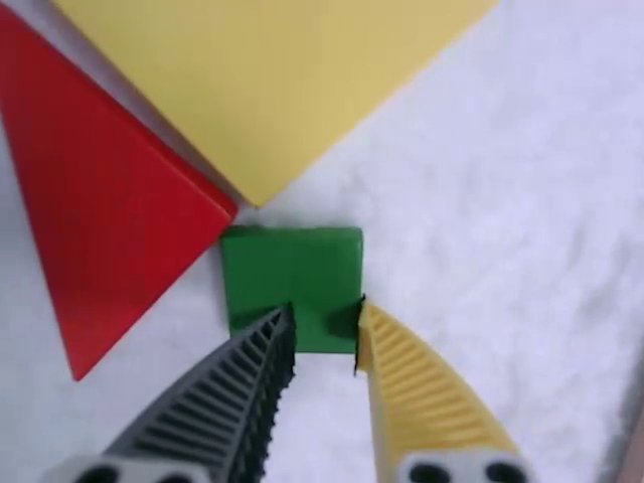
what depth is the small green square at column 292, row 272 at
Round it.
About 12 centimetres.
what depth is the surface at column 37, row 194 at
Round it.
About 11 centimetres.
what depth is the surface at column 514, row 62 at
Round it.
About 10 centimetres.
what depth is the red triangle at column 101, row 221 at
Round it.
About 11 centimetres.
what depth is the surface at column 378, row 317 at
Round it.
About 12 centimetres.
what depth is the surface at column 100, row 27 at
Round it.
About 9 centimetres.
